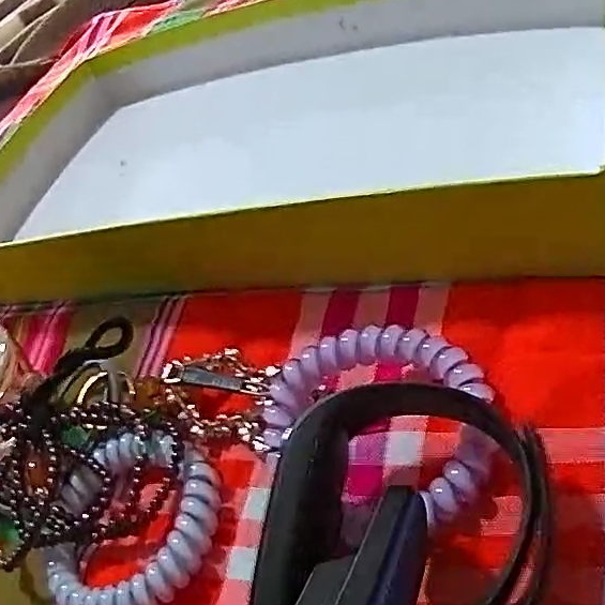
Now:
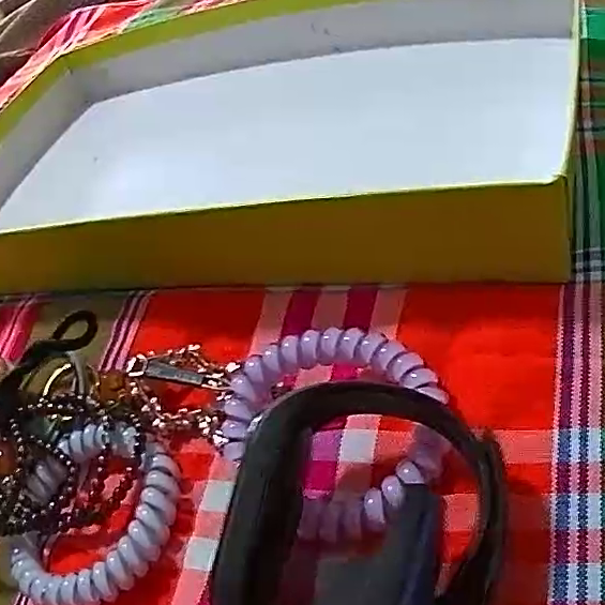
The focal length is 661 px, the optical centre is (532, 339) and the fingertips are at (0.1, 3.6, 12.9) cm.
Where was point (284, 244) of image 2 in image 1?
[321, 244]
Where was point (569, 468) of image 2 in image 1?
out of view
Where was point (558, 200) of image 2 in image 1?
[603, 191]
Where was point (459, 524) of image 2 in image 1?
[510, 527]
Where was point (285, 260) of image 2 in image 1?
[323, 260]
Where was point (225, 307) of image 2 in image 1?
[263, 310]
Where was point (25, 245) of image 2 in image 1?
[54, 252]
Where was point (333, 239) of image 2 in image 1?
[372, 237]
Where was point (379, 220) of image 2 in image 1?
[418, 216]
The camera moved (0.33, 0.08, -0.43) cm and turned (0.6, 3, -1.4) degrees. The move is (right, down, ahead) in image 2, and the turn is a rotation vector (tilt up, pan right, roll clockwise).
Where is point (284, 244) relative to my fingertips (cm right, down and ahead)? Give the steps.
Same point in image 1: (321, 244)
Lens distortion: too large to triangulate
Depth ≈ 16.4 cm
Right of the camera ≈ -6.5 cm
Down from the camera ≈ -2.5 cm
Offset = (right, down, depth) - fingertips = (-6.5, -2.5, 16.4) - (0.1, 3.6, 12.9) = (-6.6, -6.1, 3.5) cm
Would the fingertips close on that exact spot? no
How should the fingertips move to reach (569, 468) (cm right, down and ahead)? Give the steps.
Same point in image 1: out of view, so can't triangulate
Depth ≈ 14.0 cm
Right of the camera = (x - centre x) · depth / focal length = (569 - 532) · 14.0 / 661 = 0.8 cm
Down from the camera = (y - centre y) · depth / focal length = (468 - 339) · 14.0 / 661 = 2.7 cm
Offset = (right, down, depth) - fingertips = (0.8, 2.7, 14.0) - (0.1, 3.6, 12.9) = (0.7, -0.9, 1.1) cm
Would the fingertips close on that exact spot? maybe
